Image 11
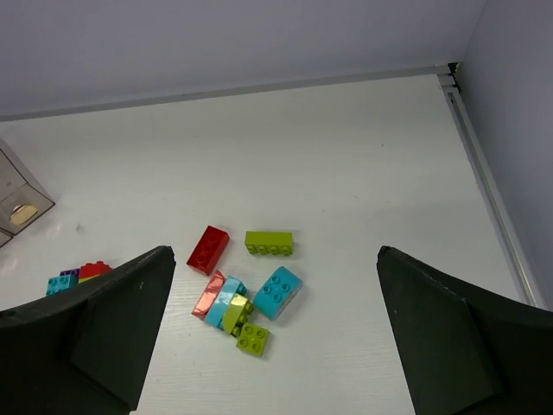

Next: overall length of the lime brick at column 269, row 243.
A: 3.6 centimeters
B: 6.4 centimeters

B

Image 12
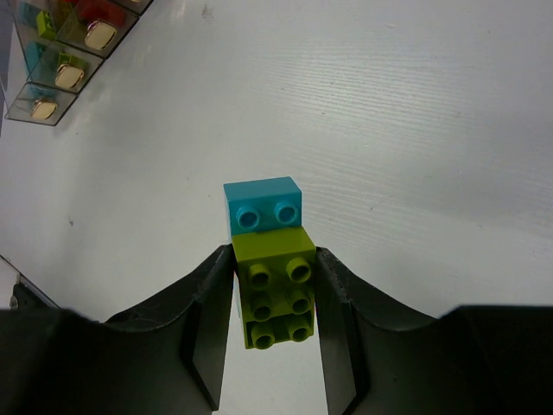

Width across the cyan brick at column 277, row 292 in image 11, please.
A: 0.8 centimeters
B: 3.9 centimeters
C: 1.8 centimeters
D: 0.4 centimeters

B

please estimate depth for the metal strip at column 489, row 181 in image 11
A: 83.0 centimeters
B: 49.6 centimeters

B

